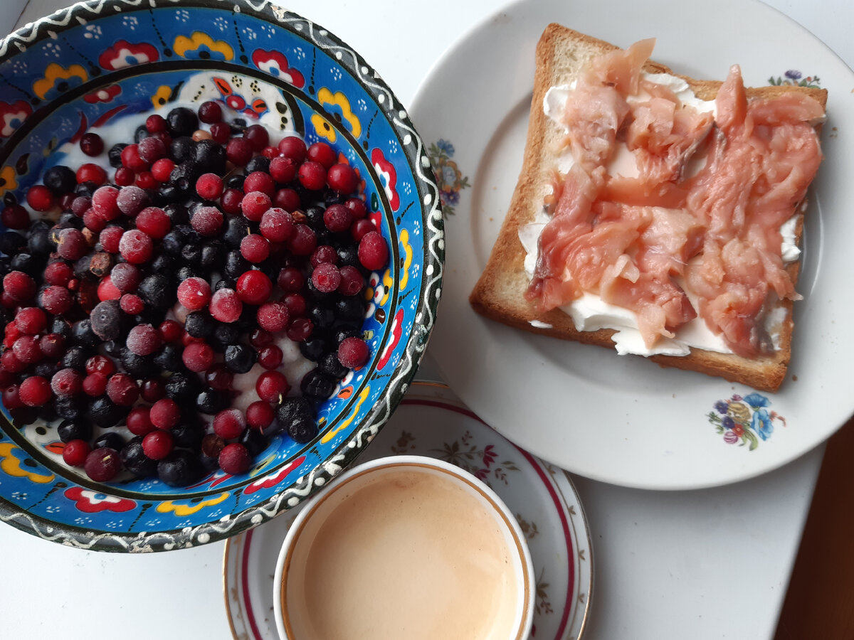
<question>Let me know the depth of the toast slice at pixel <534, 190>. [inches] A rough figure will do. Digits only.</question>
<answer>9</answer>
